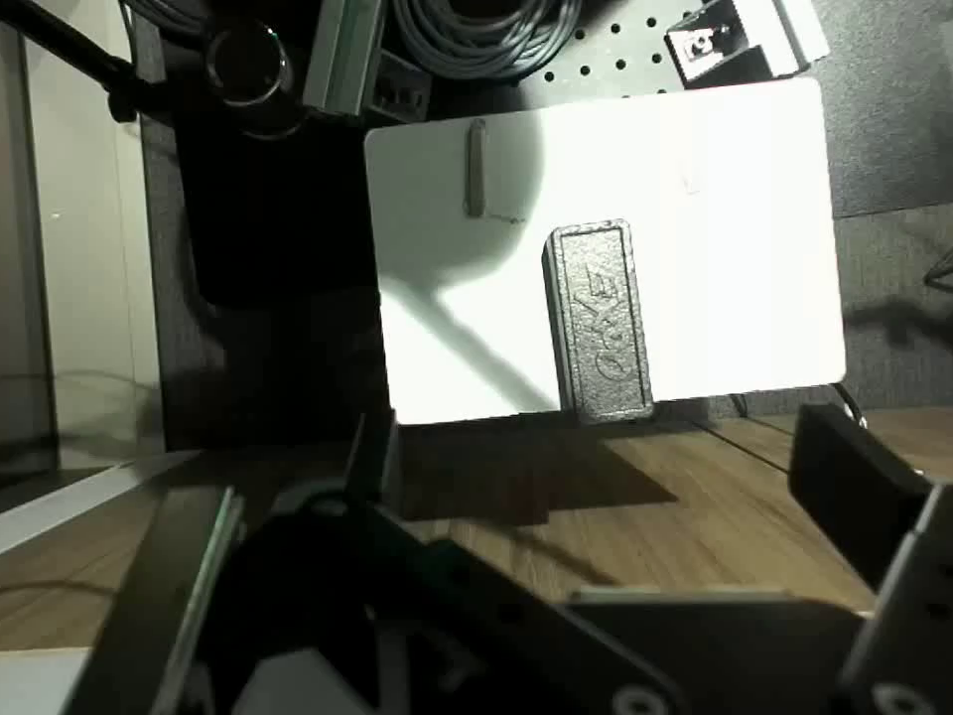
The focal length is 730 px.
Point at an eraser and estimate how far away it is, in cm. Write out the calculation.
Position in the image: (602, 323)
Opposite edges: (583, 224), (609, 421)
Apparent size = sqrt((609 - 583)^2 + (421 - 224)^2) = 199 px
Physical size: about 12.8 cm
Distance = focal length * physical size / apparent size = 730 * 12.8 / 199 = 47.0 cm
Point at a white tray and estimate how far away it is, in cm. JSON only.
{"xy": [748, 319], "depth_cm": 47.3}
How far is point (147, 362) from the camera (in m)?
1.41
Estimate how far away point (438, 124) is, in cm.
49.1
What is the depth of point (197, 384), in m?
1.38
